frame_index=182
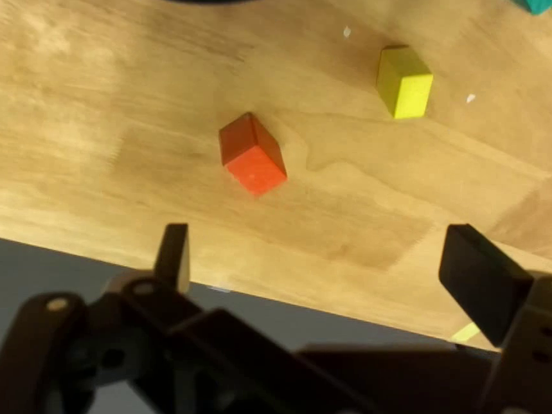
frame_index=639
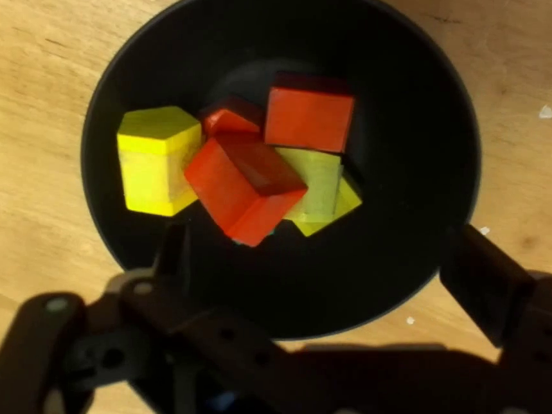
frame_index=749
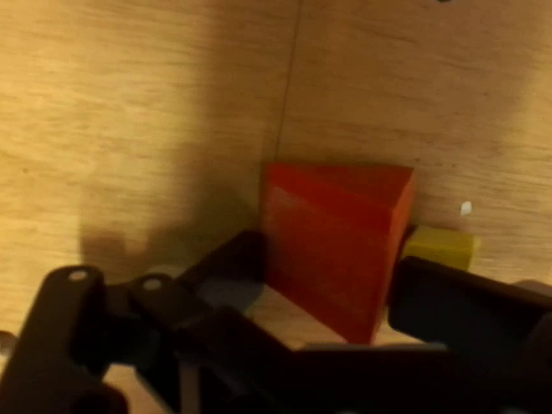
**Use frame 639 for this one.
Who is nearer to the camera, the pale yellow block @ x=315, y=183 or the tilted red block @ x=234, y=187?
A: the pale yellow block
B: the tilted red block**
B

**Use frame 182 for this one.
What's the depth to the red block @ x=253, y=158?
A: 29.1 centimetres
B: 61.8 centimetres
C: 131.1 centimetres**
A

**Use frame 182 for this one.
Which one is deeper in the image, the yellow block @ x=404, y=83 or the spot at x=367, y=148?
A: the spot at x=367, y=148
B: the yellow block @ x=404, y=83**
A

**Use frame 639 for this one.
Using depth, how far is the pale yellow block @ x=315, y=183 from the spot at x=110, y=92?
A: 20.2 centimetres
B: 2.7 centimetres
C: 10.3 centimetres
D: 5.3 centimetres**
C

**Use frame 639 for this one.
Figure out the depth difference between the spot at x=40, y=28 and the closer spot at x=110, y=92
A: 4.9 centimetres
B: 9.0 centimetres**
A

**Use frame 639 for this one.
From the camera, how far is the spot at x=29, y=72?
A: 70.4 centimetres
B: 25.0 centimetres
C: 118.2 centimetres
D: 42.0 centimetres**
B

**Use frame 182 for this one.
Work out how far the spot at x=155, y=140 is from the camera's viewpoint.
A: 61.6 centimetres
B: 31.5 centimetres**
B

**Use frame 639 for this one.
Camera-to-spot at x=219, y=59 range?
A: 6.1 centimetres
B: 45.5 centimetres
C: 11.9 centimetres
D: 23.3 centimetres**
D

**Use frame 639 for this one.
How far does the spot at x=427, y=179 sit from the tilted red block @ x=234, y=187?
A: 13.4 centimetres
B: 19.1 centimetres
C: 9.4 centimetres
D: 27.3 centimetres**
C

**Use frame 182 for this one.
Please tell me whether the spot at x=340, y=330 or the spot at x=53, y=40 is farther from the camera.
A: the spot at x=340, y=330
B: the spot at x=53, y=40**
A

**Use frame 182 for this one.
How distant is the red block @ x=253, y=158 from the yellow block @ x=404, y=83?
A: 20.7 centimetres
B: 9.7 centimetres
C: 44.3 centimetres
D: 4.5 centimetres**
B

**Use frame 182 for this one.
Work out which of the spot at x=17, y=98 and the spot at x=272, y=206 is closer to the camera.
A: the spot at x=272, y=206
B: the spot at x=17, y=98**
B

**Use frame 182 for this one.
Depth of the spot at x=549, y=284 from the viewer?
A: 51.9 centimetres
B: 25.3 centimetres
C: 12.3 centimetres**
C

